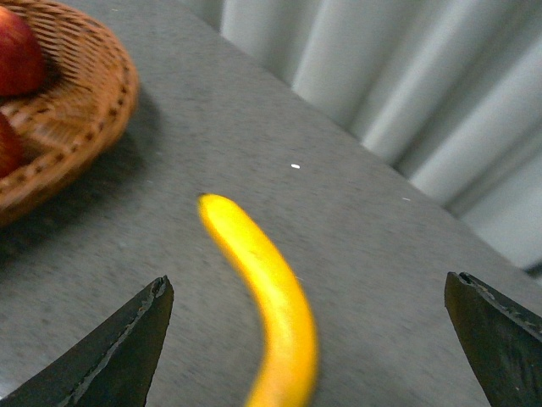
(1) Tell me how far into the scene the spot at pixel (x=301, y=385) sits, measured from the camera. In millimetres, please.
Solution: 213 mm.
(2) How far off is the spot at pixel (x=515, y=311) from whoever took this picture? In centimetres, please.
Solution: 7.7 cm.
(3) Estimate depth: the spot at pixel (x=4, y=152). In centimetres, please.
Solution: 22.9 cm.
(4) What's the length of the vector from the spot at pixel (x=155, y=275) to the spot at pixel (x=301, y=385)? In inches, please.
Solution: 5.3 in.
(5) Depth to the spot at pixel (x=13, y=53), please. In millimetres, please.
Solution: 285 mm.
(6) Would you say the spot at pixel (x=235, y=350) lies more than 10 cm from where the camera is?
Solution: Yes.
